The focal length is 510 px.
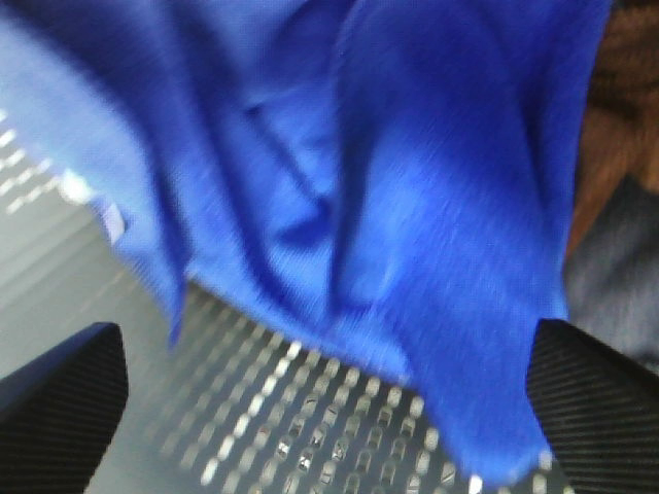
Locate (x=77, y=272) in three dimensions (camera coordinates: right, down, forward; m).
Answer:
(-0.139, 0.027, 0.286)

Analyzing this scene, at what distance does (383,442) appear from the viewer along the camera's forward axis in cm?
21.4

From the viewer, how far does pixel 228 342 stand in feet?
0.842

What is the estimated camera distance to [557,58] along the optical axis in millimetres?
151

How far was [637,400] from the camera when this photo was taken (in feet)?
0.279

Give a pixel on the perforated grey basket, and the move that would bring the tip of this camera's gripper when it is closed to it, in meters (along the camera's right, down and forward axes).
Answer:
(310, 431), offset (-0.007, 0.057, 0.098)

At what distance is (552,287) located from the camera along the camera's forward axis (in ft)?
0.501

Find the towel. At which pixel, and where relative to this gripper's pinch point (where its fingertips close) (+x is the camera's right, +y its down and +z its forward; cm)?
[412,206], offset (2.7, -3.7, 4.0)

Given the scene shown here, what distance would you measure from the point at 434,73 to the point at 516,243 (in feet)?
0.183

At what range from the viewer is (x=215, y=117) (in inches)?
6.32

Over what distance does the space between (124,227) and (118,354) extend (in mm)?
107

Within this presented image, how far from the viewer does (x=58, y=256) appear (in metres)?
0.287

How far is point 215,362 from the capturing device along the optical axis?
0.813ft

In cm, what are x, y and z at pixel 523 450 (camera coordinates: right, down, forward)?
(5.8, 6.7, 15.2)

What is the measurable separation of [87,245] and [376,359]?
7.59 inches

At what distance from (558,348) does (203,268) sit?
14.1 centimetres

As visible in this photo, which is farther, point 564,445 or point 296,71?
point 296,71

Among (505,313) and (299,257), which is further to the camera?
(299,257)

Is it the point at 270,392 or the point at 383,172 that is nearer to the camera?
the point at 383,172
